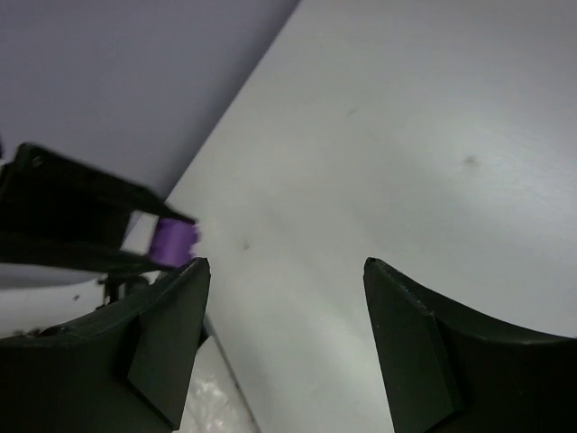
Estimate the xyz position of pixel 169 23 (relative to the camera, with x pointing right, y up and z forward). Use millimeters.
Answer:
(-209, 348, 638)

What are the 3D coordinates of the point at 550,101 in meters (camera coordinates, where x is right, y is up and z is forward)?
(0.277, 0.119, 0.366)

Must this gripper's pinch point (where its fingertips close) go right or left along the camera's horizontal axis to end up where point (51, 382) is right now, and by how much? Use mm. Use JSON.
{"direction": "left", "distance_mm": 36}

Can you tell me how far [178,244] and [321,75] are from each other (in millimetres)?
449

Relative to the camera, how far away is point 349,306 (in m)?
0.448

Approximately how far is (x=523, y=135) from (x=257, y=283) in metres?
0.398

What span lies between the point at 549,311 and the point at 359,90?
37.1cm

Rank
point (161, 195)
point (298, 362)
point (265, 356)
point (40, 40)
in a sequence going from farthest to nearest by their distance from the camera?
point (161, 195) → point (40, 40) → point (265, 356) → point (298, 362)

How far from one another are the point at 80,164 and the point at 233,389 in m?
0.411

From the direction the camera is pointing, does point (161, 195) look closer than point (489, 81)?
No

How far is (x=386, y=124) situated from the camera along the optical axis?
485 mm

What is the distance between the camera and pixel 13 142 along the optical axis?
0.629m

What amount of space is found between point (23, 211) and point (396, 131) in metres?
0.416

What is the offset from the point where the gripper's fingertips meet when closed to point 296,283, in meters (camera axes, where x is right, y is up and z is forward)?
(0.015, -0.077, 0.360)

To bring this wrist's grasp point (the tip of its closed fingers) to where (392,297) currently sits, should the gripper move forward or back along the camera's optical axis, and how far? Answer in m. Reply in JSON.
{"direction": "back", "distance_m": 0.042}

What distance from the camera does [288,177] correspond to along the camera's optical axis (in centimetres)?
57.6

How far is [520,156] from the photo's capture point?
370 millimetres

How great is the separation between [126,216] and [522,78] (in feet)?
1.435

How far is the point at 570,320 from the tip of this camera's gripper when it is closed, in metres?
0.307

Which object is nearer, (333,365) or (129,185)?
(129,185)

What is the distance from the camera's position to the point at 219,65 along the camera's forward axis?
0.730m

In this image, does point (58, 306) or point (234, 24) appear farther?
point (234, 24)

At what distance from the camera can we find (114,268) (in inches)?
10.30

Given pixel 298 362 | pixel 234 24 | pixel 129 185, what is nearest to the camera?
pixel 129 185

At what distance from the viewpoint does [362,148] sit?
0.500m

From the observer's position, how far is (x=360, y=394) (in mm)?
408

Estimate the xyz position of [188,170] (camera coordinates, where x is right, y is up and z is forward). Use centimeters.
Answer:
(-21.1, 9.8, 77.7)
